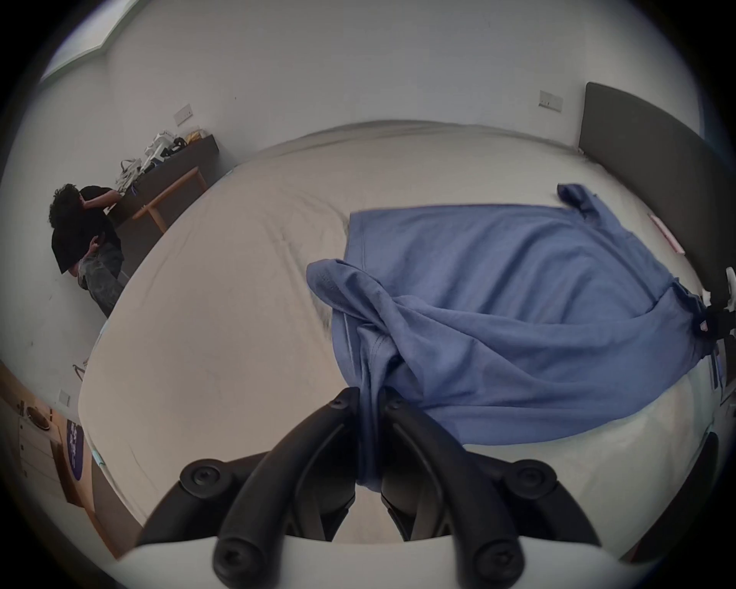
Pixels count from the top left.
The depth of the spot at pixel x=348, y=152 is sixty centimetres.
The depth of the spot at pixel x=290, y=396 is eighteen centimetres.
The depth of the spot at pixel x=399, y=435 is seven centimetres.
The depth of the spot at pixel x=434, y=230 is twenty-eight centimetres.
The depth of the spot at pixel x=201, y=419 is seventeen centimetres.
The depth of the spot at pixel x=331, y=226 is thirty-three centimetres.
